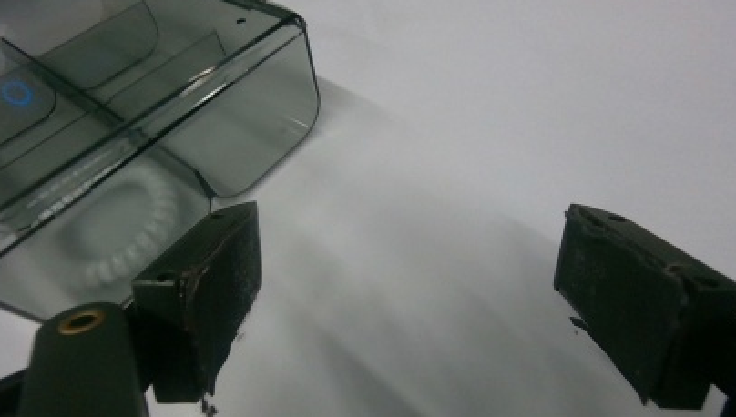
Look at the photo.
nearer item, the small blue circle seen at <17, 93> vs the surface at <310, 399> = The surface at <310, 399>
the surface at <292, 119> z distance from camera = 0.156 metres
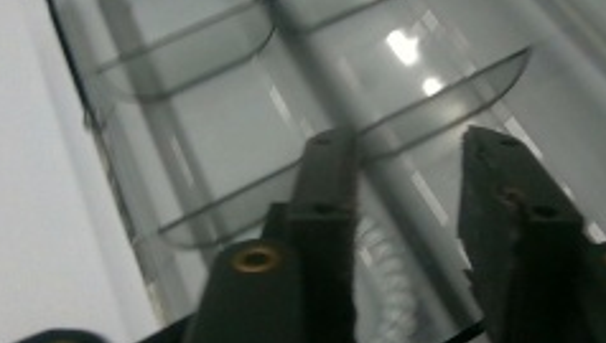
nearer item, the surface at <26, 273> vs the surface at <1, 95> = The surface at <26, 273>
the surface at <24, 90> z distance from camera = 0.207 metres
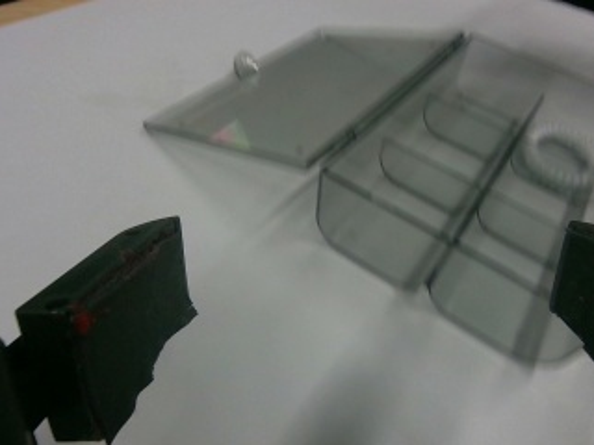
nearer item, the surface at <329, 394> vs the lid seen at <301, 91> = The surface at <329, 394>
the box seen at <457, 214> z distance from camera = 0.215 metres
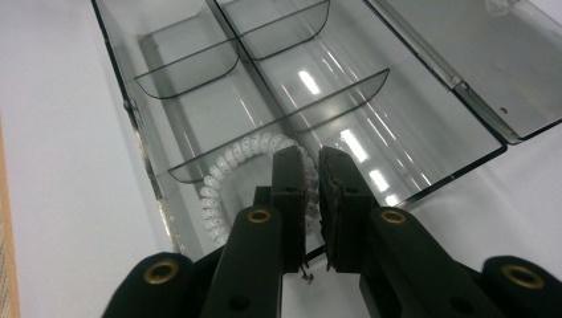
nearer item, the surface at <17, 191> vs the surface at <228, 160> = The surface at <228, 160>
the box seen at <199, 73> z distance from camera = 0.169 metres
